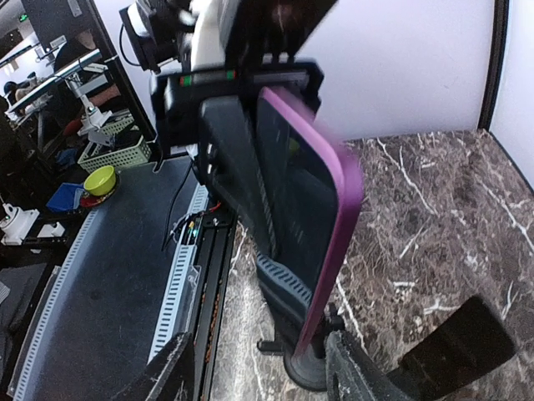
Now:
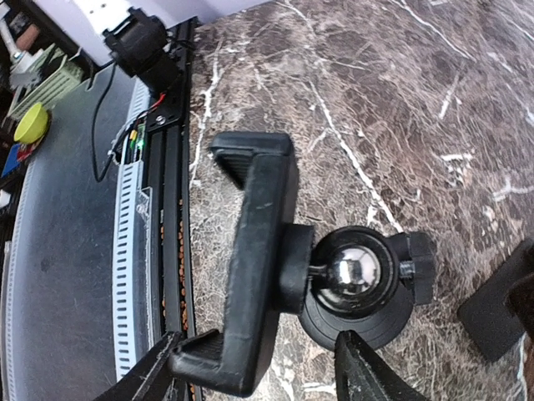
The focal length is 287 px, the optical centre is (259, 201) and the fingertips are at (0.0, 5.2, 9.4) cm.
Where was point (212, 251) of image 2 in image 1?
[237, 316]
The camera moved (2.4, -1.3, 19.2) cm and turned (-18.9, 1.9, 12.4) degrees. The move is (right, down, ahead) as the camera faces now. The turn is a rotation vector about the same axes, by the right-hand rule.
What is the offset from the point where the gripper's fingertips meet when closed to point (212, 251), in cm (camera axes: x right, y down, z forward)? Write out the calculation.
Same point in image 1: (237, 316)
Lens distortion: too large to triangulate
Depth by eye ≈ 31.3 cm
Right of the camera = (x − centre x) × depth / focal length = (212 − 259) × 31.3 / 287 = -5.1 cm
Down from the camera = (y − centre y) × depth / focal length = (251 − 201) × 31.3 / 287 = 5.5 cm
Offset = (right, down, depth) − fingertips = (-5.1, 5.5, 31.3) − (0.0, 5.2, 9.4) = (-5.1, 0.3, 21.9) cm
Is that point where the fingertips would close? no
